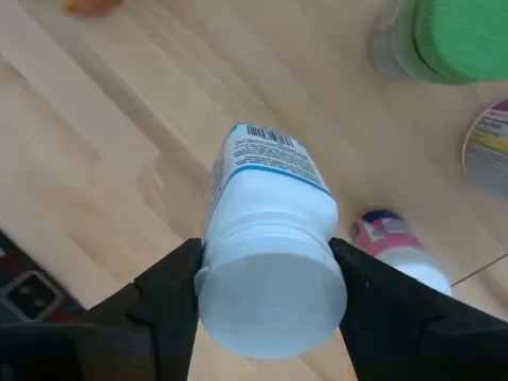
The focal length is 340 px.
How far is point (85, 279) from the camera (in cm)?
36.3
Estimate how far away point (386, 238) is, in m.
0.20
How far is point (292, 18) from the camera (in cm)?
20.8
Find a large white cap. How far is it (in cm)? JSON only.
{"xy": [272, 292], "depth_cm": 8.6}
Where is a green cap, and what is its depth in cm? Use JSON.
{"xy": [484, 38], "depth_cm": 11.3}
